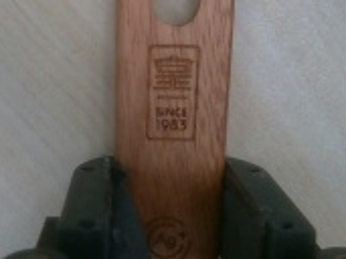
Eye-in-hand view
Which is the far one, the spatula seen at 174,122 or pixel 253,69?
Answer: pixel 253,69
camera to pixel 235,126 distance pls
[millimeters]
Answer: ~110 mm
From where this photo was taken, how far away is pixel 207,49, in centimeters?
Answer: ~8.5 cm
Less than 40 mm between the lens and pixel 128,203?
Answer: nope
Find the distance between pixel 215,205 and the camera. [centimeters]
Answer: ~8.7 cm
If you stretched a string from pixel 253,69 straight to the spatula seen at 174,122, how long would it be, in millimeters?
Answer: ~32 mm
